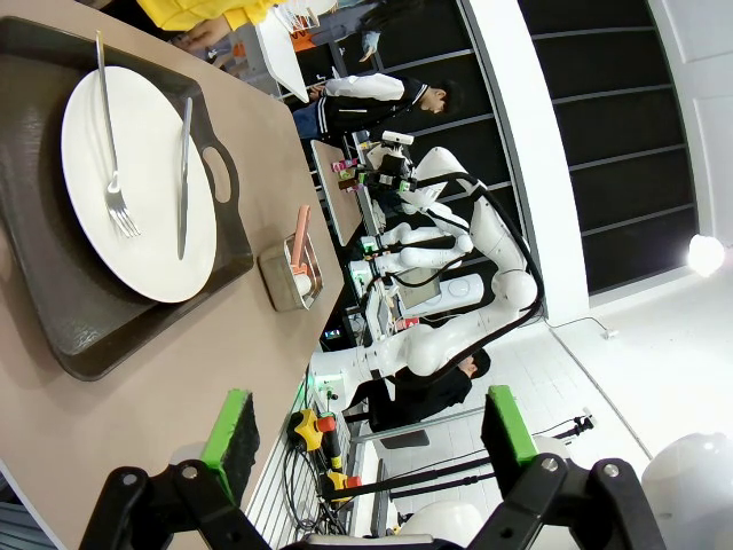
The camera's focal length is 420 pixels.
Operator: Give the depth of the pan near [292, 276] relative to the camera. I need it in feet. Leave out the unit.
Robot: 2
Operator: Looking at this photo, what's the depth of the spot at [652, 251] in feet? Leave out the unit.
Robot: 15
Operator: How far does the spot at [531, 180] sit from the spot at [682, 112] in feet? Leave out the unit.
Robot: 8
